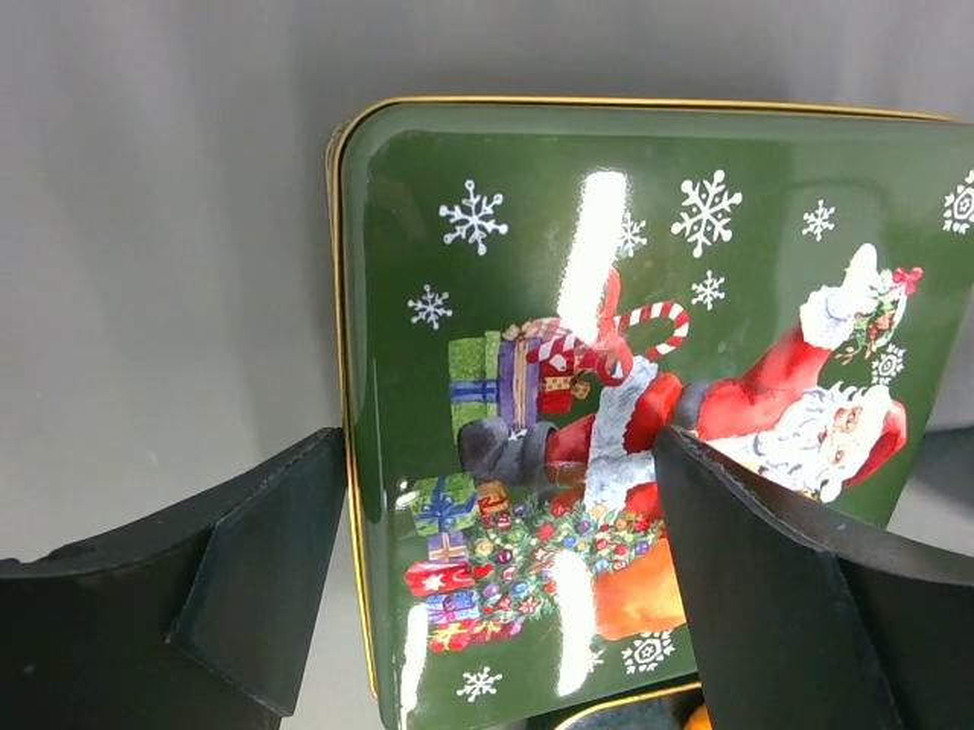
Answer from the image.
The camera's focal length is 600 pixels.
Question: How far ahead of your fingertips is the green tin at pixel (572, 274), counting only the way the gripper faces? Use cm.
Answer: About 1.3 cm along the axis.

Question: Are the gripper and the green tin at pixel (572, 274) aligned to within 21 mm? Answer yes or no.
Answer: no

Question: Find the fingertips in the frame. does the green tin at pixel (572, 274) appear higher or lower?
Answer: In the frame, the green tin at pixel (572, 274) appears higher than the fingertips.

